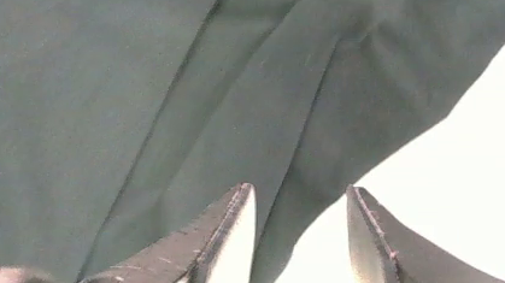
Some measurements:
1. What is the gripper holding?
It doesn't appear to be holding anything.
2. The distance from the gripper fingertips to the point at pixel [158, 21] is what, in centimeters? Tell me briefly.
13.9 centimetres, roughly.
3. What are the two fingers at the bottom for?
grasping objects
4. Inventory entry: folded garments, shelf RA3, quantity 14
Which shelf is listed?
RA3
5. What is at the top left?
dark grey fabric
